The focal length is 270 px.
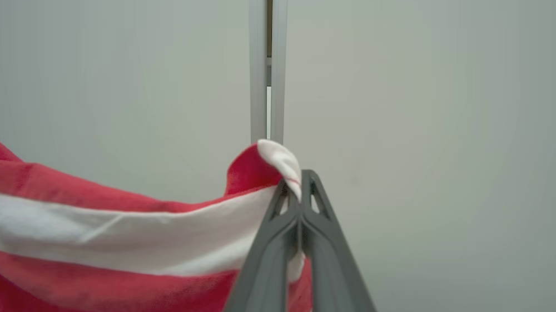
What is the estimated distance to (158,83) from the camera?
2.282 feet

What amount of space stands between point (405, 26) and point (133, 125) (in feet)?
2.285

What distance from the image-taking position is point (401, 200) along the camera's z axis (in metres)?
0.623

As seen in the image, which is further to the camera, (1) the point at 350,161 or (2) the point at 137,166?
(2) the point at 137,166

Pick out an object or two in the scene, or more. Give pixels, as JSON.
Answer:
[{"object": "garment", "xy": [100, 257]}]

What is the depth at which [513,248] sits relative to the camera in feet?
1.944

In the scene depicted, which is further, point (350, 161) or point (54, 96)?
point (54, 96)

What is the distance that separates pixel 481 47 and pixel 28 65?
1.133 metres

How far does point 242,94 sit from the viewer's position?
2.143ft

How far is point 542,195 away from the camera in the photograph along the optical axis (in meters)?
0.552

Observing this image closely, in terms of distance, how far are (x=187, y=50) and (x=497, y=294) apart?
0.950 metres

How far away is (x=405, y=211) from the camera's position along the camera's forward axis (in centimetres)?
62.7

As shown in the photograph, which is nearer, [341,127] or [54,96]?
[341,127]

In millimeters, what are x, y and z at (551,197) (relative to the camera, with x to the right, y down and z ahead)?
(589, 89, 549)

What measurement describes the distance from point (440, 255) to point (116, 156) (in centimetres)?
88.4

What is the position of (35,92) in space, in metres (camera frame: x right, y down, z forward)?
(-0.694, -0.181, 0.786)

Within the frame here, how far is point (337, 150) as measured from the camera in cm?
62.8

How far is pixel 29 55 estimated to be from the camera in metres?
0.761
